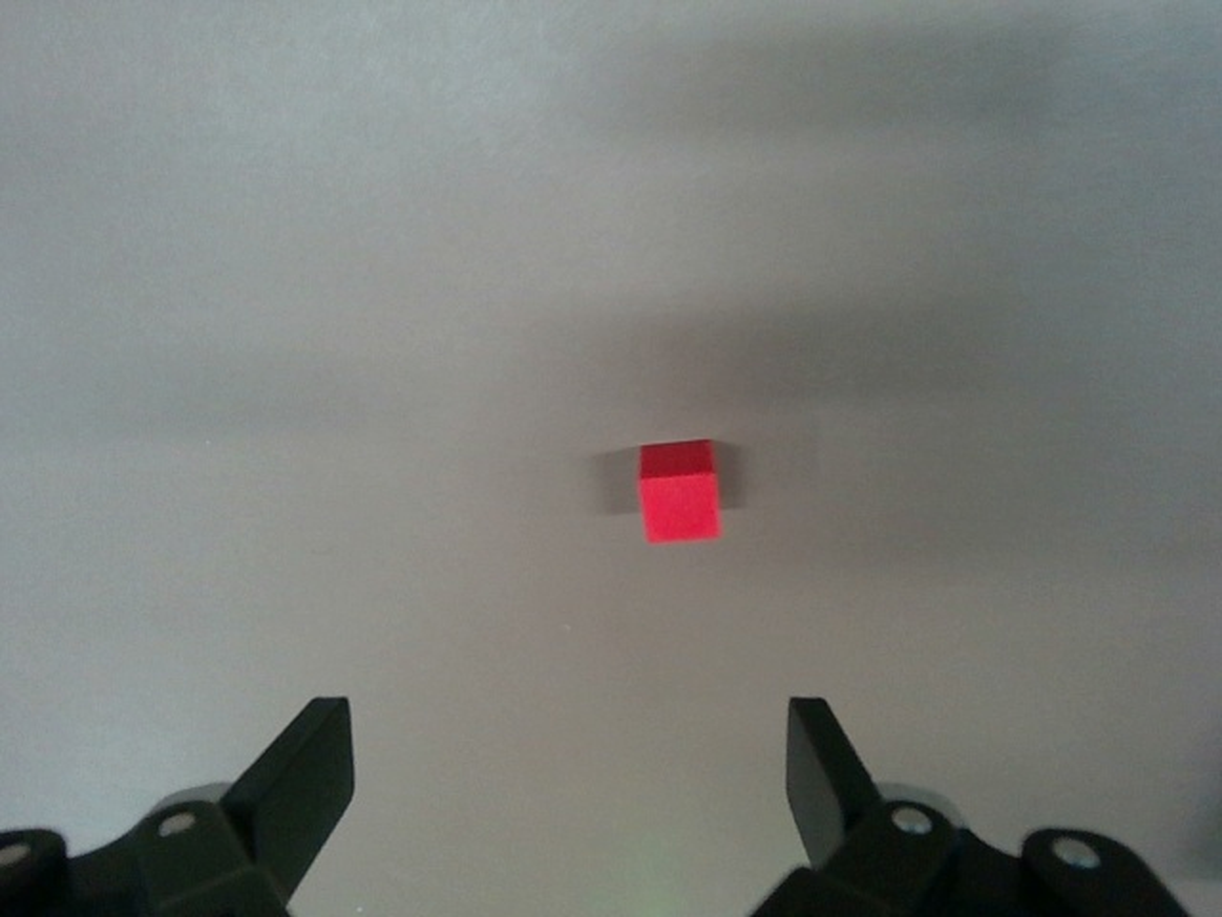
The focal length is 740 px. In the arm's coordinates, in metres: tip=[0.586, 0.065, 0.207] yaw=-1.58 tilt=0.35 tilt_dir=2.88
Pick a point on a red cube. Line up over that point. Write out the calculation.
Red cube: at (676, 478)
Going straight down, the gripper lands at: (633, 414)
Gap right in the picture ≈ 0.021 m
Gap up in the picture ≈ -0.019 m
Picture right, in the arm's axes = (cos(yaw), sin(yaw)) = (cos(-1.58), sin(-1.58)) = (-0.009, -1.000)
Picture up, in the arm's axes = (-sin(yaw), cos(yaw)) = (1.000, -0.009)
Move = gap right * picture right + gap up * picture up = 0.021 * (-0.009, -1.000) + (-0.019) * (1.000, -0.009) = (-0.019, -0.021) m
New position = tip + move = (0.586, 0.065) + (-0.019, -0.021) = (0.567, 0.044) m
Length of the move = sqrt((-0.019)^2 + (-0.021)^2) = 0.028 m
Lined up already (within 0.02 m)? 0.028 >= 0.02, so no
